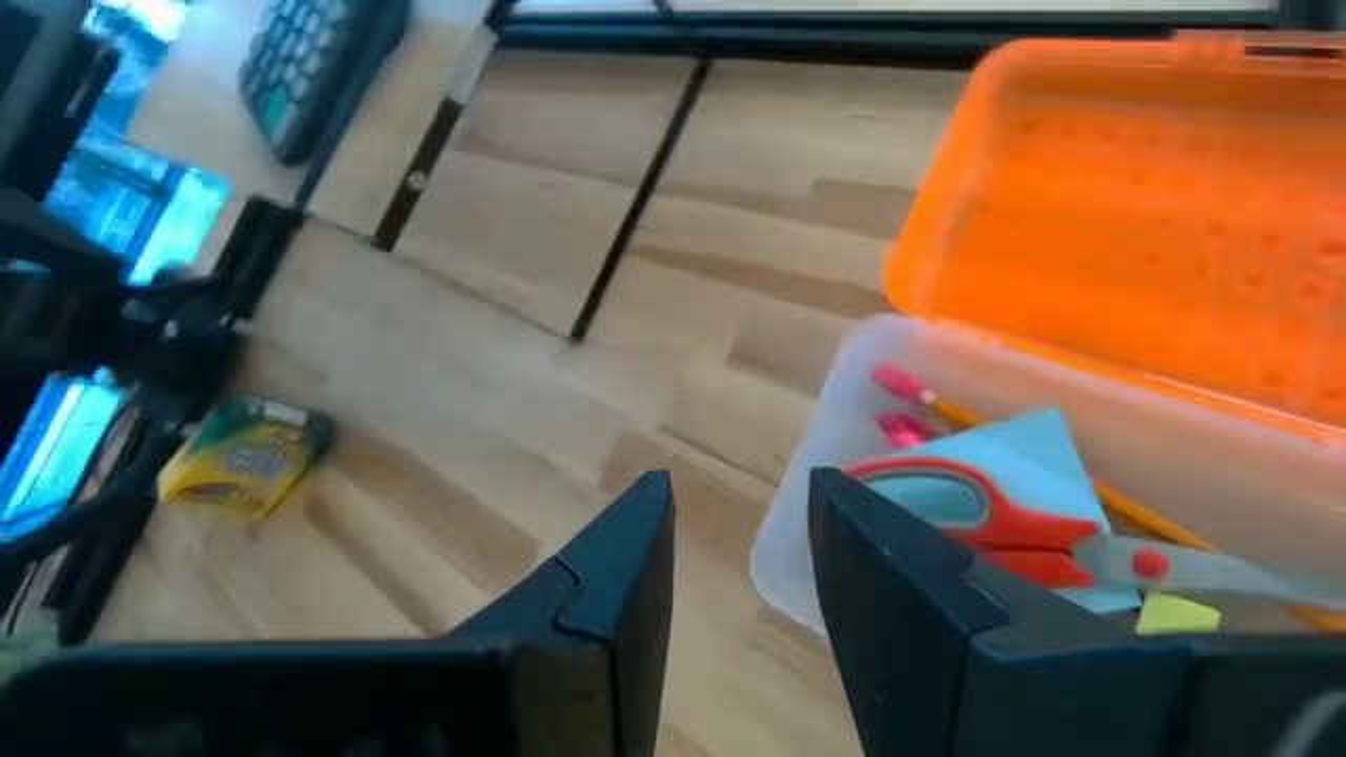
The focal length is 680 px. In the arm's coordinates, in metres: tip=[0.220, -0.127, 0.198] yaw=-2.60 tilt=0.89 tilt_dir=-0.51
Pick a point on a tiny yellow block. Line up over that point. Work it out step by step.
Tiny yellow block: pixel (1178, 612)
Where the gripper would land: (986, 591)
Gap right in the image ≈ 0.063 m
Gap up in the image ≈ -0.012 m
Image right, in the arm's axes = (cos(yaw), sin(yaw)) = (cos(-2.60), sin(-2.60)) = (-0.857, -0.516)
Image up, in the arm's axes = (-sin(yaw), cos(yaw)) = (0.516, -0.857)
Move = gap right * image right + gap up * image up = 0.063 * (-0.857, -0.516) + (-0.012) * (0.516, -0.857) = (-0.060, -0.022) m
Goal = tip + move = (0.220, -0.127) + (-0.060, -0.022) = (0.160, -0.149) m
Length of the move = sqrt((-0.060)^2 + (-0.022)^2) = 0.064 m
Lined up before moving (within 0.02 m)? 0.064 >= 0.02, so no
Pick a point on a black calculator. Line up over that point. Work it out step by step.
Black calculator: pixel (316, 51)
Where the gripper would land: (986, 591)
Gap right in the image ≈ -0.245 m
Gap up in the image ≈ 0.257 m
Image right, in the arm's axes = (cos(yaw), sin(yaw)) = (cos(-2.60), sin(-2.60)) = (-0.857, -0.516)
Image up, in the arm's axes = (-sin(yaw), cos(yaw)) = (0.516, -0.857)
Move = gap right * image right + gap up * image up = -0.245 * (-0.857, -0.516) + 0.257 * (0.516, -0.857) = (0.343, -0.094) m
Goal = tip + move = (0.220, -0.127) + (0.343, -0.094) = (0.563, -0.221) m
Length of the move = sqrt(0.343^2 + (-0.094)^2) = 0.356 m
Lined up before moving (within 0.02 m)? 0.356 >= 0.02, so no
